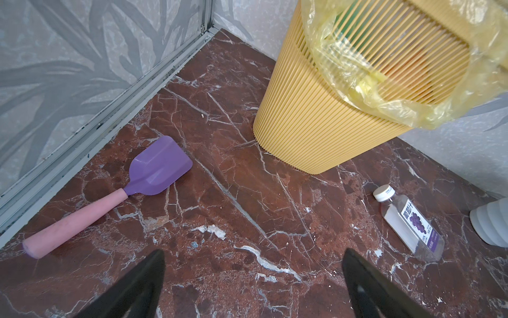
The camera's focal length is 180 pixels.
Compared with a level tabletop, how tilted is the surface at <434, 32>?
85°

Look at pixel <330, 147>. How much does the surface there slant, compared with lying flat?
83°

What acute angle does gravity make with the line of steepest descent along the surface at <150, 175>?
74°

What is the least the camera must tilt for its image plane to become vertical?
58°

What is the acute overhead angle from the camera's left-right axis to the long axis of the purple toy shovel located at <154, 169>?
50°

